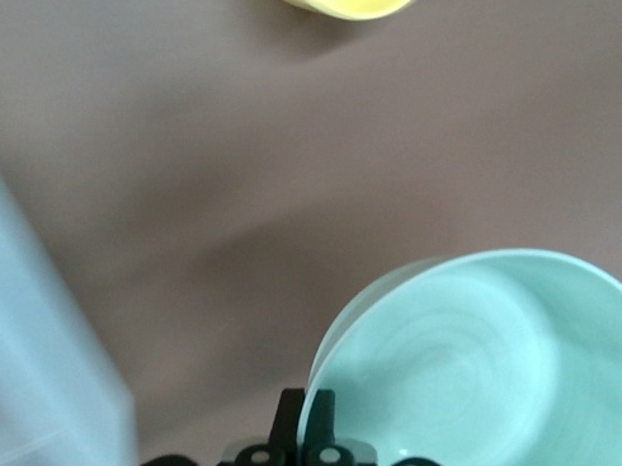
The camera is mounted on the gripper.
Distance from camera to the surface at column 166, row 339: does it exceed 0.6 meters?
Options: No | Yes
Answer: No
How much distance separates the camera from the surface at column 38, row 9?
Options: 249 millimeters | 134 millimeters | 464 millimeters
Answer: 249 millimeters
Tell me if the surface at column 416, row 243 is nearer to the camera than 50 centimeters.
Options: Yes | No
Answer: Yes
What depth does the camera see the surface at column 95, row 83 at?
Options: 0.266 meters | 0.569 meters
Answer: 0.266 meters
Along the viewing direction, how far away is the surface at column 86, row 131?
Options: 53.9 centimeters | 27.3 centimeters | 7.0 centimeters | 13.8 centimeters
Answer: 27.3 centimeters
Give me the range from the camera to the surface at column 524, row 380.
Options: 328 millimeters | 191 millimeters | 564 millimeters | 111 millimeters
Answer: 191 millimeters
